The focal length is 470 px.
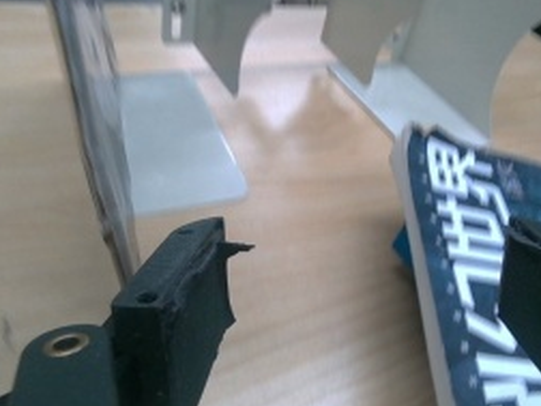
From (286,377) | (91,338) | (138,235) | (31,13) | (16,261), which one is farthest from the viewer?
(31,13)

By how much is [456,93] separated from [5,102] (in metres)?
0.335

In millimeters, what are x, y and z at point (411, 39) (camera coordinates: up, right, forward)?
(152, 131, 429)

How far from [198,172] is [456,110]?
24.0cm

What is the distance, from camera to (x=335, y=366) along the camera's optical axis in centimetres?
20.9

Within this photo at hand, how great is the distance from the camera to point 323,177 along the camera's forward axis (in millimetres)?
304

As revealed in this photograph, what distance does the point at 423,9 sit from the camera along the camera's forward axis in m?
0.410

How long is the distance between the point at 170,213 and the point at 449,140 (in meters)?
0.160

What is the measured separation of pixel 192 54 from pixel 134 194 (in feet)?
0.550

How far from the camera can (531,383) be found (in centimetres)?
15.5

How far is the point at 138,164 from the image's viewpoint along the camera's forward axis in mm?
280

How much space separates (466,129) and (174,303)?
362mm

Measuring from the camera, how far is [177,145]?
29.9 cm

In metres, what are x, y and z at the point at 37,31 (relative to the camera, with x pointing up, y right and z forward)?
(0.127, -0.172, 0.369)

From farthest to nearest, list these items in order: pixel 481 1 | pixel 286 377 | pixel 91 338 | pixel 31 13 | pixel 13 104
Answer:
pixel 31 13, pixel 481 1, pixel 13 104, pixel 286 377, pixel 91 338

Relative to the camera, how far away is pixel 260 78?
1.242ft

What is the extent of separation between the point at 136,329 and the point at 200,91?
298 mm

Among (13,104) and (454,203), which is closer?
(454,203)

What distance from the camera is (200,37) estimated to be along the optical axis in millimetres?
343

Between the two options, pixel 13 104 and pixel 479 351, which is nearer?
pixel 479 351

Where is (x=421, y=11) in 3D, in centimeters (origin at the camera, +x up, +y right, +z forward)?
(17.1, 13.6, 41.2)

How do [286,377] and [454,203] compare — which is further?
[454,203]

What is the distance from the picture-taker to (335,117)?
0.359m
